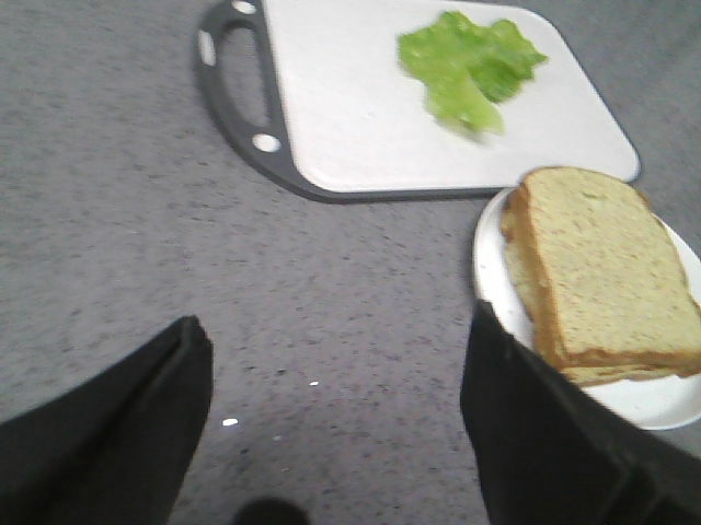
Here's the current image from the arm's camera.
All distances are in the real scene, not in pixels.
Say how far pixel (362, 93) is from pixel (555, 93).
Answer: Approximately 7.5 inches.
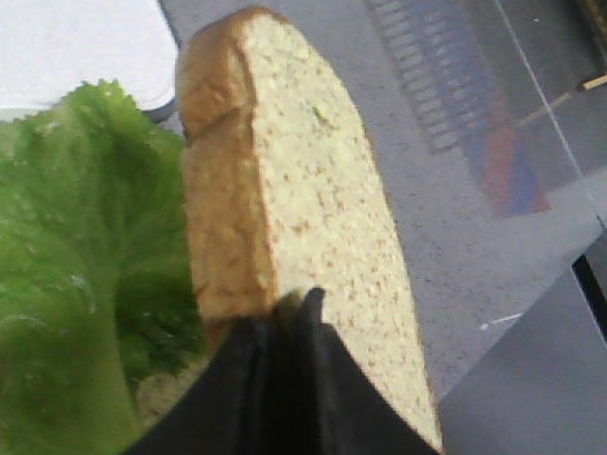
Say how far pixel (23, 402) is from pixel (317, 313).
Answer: Approximately 4.0 inches.
